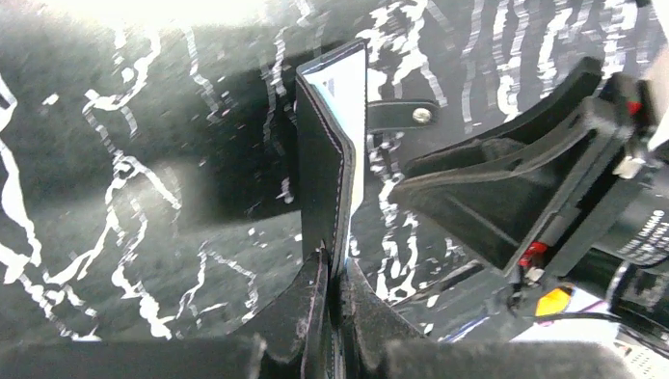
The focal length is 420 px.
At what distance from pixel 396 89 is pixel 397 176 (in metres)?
0.062

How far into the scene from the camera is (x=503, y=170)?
0.664 feet

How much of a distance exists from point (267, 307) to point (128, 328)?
0.175 m

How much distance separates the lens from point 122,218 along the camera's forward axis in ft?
0.682

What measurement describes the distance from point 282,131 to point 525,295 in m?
0.359

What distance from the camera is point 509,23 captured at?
1.024 ft

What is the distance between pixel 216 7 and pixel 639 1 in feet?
1.345

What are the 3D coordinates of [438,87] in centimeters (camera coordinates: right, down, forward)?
(7.3, -7.1, 29.4)

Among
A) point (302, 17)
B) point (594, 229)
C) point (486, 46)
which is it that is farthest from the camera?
point (486, 46)

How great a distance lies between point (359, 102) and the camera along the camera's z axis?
212mm

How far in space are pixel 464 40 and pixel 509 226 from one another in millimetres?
144

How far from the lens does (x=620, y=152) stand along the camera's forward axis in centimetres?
17.0

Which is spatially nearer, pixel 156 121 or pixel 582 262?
pixel 156 121

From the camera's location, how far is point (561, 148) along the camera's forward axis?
18.0cm

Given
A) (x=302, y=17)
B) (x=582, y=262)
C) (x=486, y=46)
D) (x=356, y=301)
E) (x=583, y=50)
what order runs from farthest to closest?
(x=582, y=262) → (x=583, y=50) → (x=486, y=46) → (x=302, y=17) → (x=356, y=301)

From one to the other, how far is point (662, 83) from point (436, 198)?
11.3 cm

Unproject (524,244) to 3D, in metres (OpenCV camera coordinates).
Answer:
(0.098, 0.028, 0.212)

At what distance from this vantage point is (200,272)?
24.0 centimetres

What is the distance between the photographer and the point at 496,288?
0.433m

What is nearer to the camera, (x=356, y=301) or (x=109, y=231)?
(x=356, y=301)

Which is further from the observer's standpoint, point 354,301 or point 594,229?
point 594,229

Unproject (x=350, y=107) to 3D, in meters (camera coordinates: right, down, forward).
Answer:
(0.008, -0.040, 0.209)

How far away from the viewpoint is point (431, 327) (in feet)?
1.284
